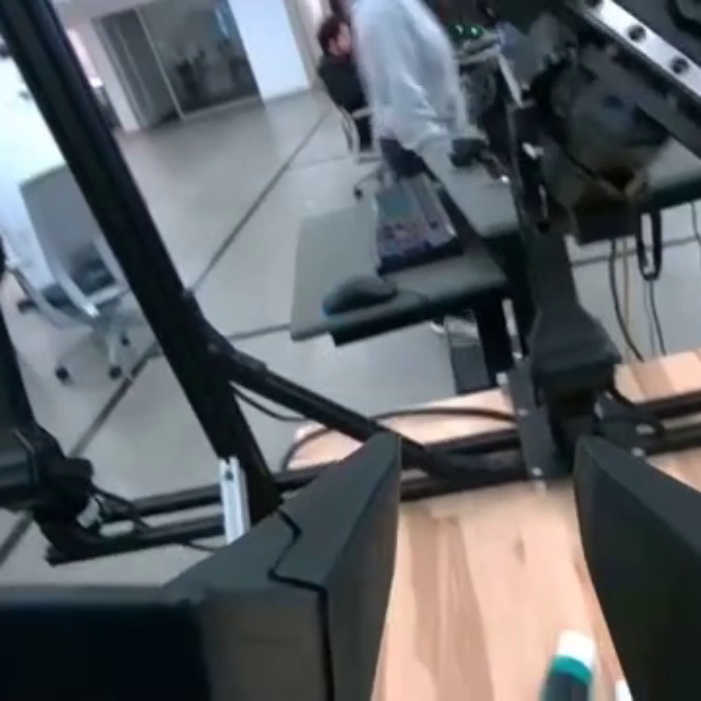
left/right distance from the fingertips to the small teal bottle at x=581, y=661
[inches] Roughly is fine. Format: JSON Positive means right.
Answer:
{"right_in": 4}
